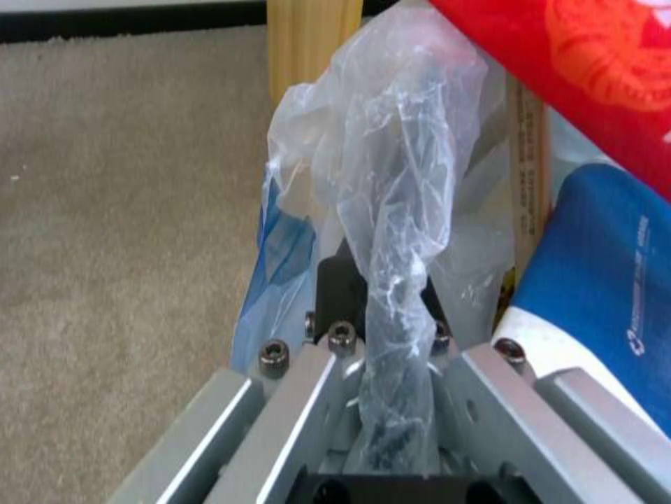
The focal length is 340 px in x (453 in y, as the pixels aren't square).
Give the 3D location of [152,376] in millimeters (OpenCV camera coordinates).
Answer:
(-208, 105, 386)

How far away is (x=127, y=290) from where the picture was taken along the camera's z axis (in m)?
0.43

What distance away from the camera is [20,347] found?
38.2cm

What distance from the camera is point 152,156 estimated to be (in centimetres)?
56.3

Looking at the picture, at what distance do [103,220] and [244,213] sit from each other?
0.650 feet

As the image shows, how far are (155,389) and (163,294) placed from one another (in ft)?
0.32

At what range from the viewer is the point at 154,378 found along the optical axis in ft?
1.26

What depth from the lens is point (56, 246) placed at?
17.99 inches

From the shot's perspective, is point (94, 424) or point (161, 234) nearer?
point (94, 424)

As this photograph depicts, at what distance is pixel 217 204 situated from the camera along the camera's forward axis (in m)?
0.53

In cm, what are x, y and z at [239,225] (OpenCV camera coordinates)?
(-14.2, -3.3, 51.2)

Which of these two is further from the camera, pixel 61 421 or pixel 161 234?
pixel 161 234

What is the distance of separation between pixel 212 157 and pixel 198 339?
26.7cm

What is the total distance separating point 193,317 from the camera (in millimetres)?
428

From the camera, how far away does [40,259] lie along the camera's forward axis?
44.3cm

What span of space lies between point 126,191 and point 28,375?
230mm

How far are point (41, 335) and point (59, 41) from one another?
521 millimetres

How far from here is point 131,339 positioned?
1.322ft

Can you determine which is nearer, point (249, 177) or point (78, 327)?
point (78, 327)

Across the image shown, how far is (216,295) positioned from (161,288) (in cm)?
7.0

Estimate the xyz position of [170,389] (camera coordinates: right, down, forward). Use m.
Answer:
(-0.185, 0.115, 0.382)
